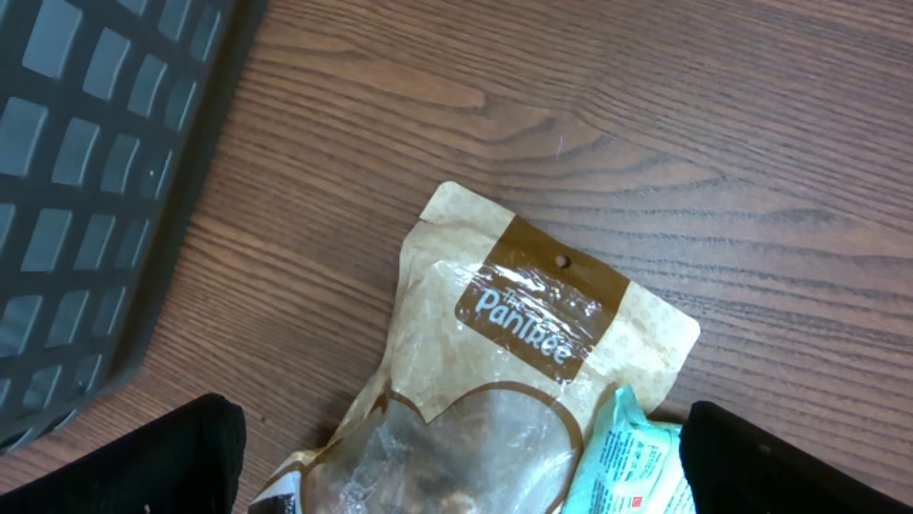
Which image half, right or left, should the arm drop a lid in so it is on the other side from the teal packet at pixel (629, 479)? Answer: Left.
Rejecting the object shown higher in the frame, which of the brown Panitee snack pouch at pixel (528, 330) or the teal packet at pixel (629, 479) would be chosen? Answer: The teal packet.
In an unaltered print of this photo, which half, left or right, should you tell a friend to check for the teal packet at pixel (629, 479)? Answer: Right.
